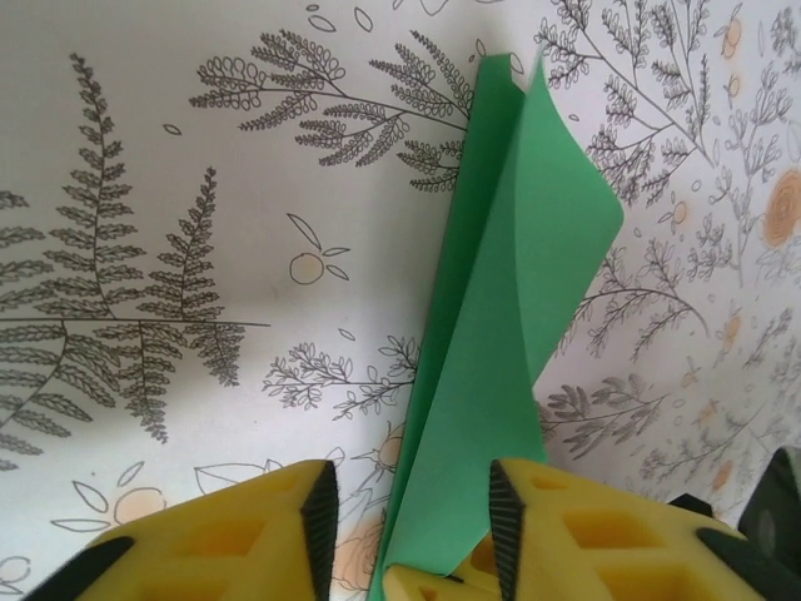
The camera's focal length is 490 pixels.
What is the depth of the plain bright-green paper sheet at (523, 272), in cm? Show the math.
Physical size ≈ 13.6 cm
Edges: (464, 557), (557, 112)
Size in the image = √((557 − 464)² + (557 − 112)²) = 455 px
Depth = focal length × physical size ÷ size in the image = 490 × 13.6 ÷ 455 = 14.6 cm
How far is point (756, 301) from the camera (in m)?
0.259
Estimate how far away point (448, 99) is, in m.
0.127
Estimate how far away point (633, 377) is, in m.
0.212
